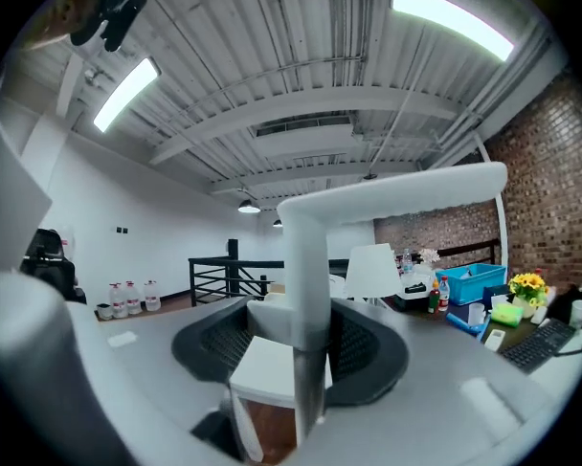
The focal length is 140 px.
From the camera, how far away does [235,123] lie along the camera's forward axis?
4.998 ft

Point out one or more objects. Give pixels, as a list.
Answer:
- handle (307, 272)

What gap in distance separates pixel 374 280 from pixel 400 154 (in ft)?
11.900

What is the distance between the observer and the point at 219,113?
157.8 centimetres

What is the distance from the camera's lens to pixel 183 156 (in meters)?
2.388

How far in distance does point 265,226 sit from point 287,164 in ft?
8.787

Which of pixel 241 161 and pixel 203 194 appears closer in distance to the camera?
pixel 241 161

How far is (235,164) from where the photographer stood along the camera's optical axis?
9.864 ft

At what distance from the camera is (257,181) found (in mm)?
3431

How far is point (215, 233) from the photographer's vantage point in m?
3.991

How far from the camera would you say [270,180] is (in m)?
3.355

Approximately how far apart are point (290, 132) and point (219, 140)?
4.556ft

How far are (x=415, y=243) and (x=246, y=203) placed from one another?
4.446 meters

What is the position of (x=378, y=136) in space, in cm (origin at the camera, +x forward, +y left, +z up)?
(182.3, -140.3, 152.7)

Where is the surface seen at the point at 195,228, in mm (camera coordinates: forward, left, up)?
(3262, 2402, 104)

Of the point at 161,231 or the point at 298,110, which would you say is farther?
the point at 161,231

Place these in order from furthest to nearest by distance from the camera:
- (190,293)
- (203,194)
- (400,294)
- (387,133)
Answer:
(203,194) → (190,293) → (387,133) → (400,294)

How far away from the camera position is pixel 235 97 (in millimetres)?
1373
